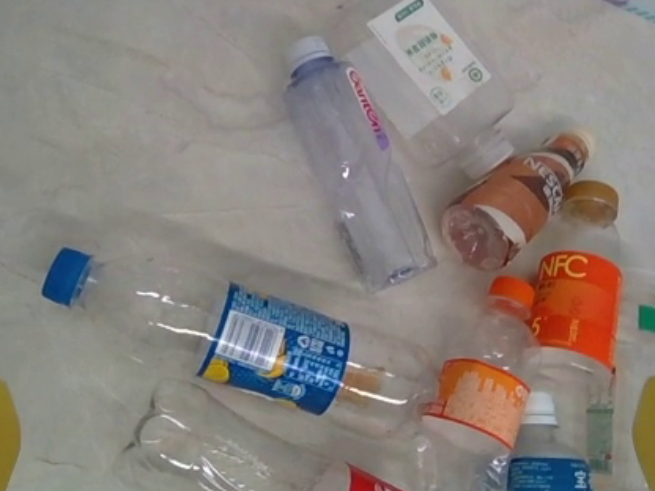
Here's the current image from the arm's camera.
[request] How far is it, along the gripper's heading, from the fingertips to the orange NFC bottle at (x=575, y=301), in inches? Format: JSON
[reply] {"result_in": 10.7}
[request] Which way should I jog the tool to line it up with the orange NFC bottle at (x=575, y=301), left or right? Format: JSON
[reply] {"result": "right"}
